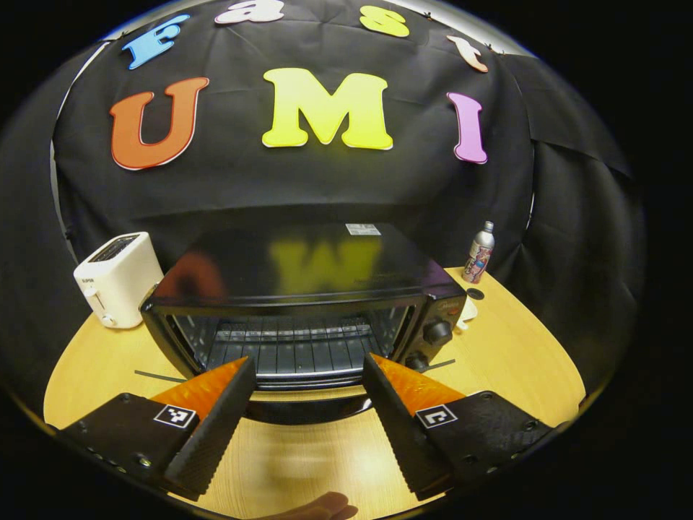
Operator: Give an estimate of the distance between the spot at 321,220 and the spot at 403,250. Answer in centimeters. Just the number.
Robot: 32.5
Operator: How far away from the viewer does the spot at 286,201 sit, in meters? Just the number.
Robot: 0.518
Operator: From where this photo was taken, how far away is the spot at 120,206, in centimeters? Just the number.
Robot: 37.0
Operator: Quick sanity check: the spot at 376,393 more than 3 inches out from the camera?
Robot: Yep.
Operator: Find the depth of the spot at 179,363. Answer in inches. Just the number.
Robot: 7.3
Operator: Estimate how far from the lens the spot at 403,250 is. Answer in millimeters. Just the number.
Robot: 281
